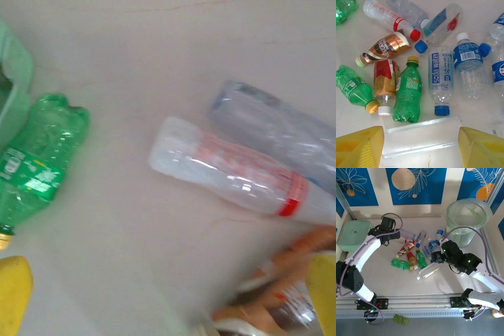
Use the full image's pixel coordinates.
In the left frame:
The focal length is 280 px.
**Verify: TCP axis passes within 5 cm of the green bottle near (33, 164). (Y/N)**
N.

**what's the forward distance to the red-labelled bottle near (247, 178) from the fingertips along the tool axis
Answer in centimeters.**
14.4 cm from the fingertips.

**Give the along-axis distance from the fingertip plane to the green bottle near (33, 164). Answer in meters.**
0.155 m in the pointing direction.

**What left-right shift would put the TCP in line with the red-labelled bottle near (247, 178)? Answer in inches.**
Should be 2.8 in right.

